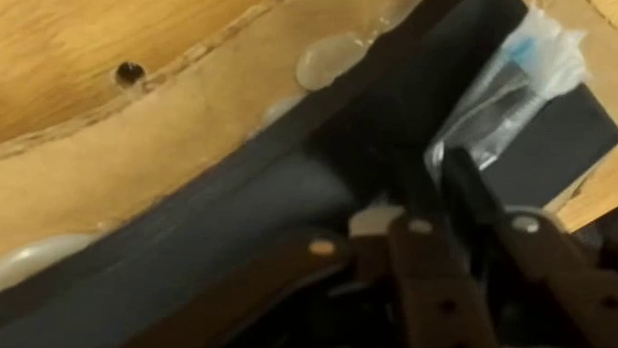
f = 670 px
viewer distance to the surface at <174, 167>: 21.7 cm
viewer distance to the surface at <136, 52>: 23.1 cm
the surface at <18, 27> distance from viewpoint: 22.3 cm
